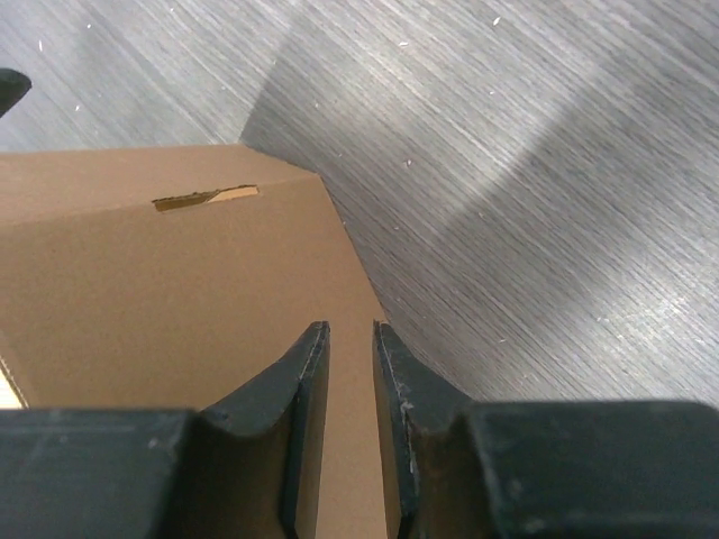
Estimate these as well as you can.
Query: Is the point at column 337, row 103 less than 90 mm out from the lens?
Result: no
Query: Need to know if the point at column 157, row 395 is further from the camera than the point at column 436, row 401.
Result: yes
Query: Who is nearer to the camera, the point at column 234, row 185 or the point at column 401, row 112?
Result: the point at column 234, row 185
Query: is the camera less than 300 mm away from the point at column 645, row 321
Result: yes
Query: What depth does the camera see the point at column 45, row 174 at? Report lengths in millimetres.
Result: 147 mm
